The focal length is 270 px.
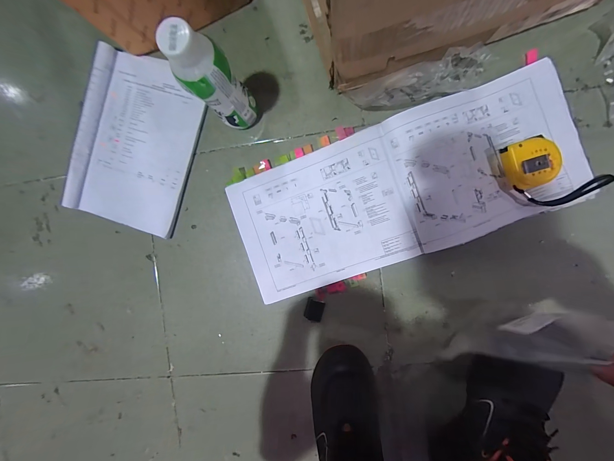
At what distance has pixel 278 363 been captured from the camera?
477mm

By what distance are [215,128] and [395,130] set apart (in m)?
0.301

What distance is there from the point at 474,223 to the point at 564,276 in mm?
167

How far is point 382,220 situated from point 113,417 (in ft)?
2.022

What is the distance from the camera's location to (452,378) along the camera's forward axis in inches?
16.55

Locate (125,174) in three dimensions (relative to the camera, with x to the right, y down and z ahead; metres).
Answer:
(-0.330, -0.101, 0.486)

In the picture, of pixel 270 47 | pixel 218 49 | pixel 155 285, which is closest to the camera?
pixel 218 49

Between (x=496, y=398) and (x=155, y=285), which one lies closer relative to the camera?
(x=496, y=398)

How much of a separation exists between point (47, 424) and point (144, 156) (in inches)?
21.21

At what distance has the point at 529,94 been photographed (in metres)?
0.396

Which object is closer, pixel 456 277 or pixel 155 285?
pixel 456 277

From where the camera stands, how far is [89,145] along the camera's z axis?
0.476 meters

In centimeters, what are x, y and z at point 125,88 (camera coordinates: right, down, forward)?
(-32.0, -25.0, 47.0)

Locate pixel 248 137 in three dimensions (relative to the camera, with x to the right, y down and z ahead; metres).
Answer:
(-0.101, -0.161, 0.461)

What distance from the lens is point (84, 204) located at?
0.490 meters

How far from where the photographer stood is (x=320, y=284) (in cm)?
44.5

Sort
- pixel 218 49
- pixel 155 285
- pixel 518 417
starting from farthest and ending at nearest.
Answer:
pixel 155 285 > pixel 518 417 > pixel 218 49

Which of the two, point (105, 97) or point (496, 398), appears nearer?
point (496, 398)

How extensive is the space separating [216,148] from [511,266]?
1.719ft

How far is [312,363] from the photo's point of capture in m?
0.464

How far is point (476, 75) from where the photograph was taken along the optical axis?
1.293 feet

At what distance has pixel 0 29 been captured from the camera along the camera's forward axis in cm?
47.9

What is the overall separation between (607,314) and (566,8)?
436 millimetres
